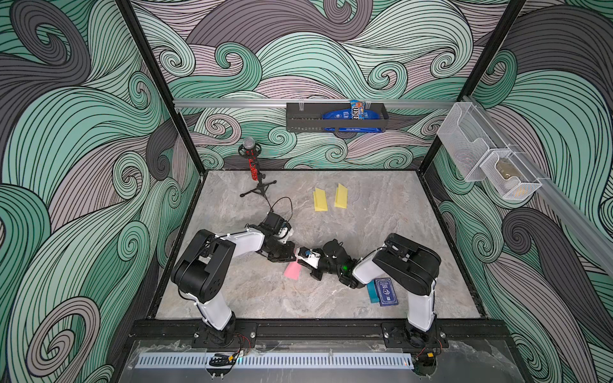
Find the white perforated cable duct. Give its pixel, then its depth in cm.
(145, 360), 70.5 cm
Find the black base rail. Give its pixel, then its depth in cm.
(138, 333), 76.0 cm
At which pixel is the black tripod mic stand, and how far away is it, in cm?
(252, 150), 97.9 cm
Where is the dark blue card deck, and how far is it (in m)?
(385, 289), 0.823 m
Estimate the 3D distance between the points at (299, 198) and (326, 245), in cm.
38.7
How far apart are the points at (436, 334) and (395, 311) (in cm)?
13.0
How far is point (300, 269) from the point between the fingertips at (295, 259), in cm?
4.7
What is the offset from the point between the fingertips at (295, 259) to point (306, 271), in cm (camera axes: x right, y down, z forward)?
4.6, 3.8, -2.7
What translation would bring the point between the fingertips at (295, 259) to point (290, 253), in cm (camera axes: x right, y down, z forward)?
-1.4, -4.9, -9.4
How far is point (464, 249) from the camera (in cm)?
96.7
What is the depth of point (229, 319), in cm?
64.7
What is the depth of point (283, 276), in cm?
87.4
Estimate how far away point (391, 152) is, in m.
1.20
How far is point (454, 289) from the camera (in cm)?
84.6
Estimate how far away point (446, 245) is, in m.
0.96
